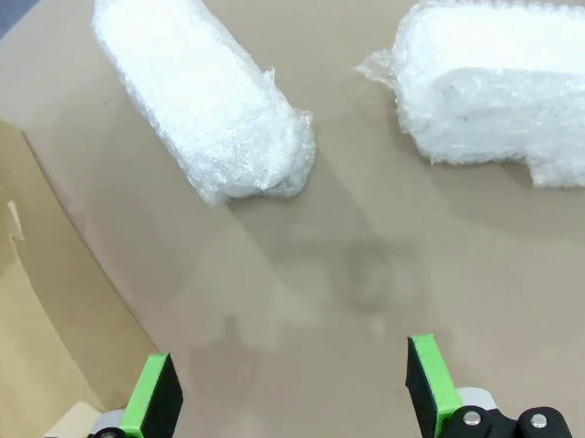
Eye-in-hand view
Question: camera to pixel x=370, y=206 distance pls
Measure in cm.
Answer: 24.9 centimeters

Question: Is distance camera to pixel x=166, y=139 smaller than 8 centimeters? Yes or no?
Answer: no

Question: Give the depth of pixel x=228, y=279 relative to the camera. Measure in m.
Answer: 0.255 meters

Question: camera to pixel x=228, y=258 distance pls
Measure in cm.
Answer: 25.7 centimeters

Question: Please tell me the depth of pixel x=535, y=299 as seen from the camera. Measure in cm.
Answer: 22.7 centimeters

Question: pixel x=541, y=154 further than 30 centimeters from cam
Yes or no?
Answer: no

